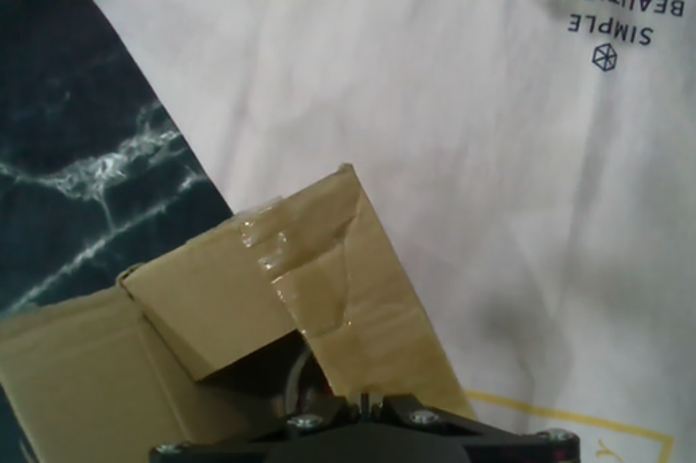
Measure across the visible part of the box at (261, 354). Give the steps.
Actual size ≈ 14.1 cm
Edges: (34, 454), (411, 289)
Apparent size = √((411 − 34)² + (454 − 289)²) = 412 px
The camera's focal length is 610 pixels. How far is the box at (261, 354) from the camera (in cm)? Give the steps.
Depth = focal length × actual size ÷ apparent size = 610 × 14.1 ÷ 412 = 20.9 cm
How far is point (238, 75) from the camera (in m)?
0.396
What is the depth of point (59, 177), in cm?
39.6
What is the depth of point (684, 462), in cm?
37.3
